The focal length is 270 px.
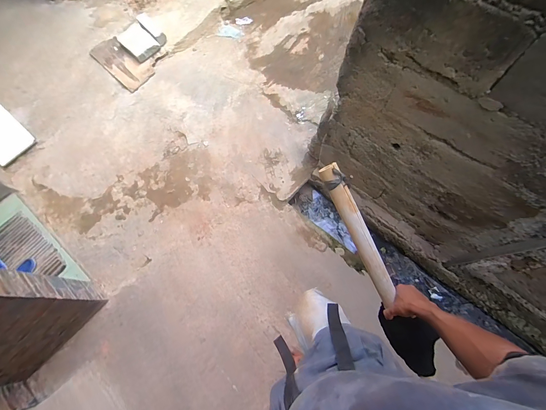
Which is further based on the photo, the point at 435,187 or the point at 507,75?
the point at 435,187

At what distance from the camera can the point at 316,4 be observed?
2.188 meters

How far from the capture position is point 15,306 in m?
0.991

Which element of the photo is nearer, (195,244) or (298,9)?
(195,244)

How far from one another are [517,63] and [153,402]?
1754 millimetres

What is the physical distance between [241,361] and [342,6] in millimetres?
2581

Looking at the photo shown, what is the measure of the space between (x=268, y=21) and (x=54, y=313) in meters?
2.385

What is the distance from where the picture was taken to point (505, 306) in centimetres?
134.5

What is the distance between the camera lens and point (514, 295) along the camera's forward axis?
1260mm

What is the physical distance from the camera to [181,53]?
6.860 feet

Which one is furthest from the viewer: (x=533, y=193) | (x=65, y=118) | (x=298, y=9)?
(x=298, y=9)

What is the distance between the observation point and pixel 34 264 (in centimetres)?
153.0

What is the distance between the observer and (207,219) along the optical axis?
64.03 inches

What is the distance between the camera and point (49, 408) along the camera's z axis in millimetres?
1198

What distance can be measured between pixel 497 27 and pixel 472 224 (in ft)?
2.567

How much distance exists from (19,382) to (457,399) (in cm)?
179.6

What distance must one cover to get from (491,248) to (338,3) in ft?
6.928

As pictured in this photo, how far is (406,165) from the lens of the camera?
109.0 centimetres

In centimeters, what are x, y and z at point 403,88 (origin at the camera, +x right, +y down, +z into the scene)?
(40.2, -36.0, 83.2)

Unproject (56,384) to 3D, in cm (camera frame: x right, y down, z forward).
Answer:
(-101.2, 84.0, 126.1)

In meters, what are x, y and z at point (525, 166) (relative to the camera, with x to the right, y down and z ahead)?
(0.715, -0.110, 0.763)

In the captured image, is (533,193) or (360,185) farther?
(360,185)

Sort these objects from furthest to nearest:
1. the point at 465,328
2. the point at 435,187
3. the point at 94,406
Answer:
the point at 94,406 > the point at 435,187 > the point at 465,328
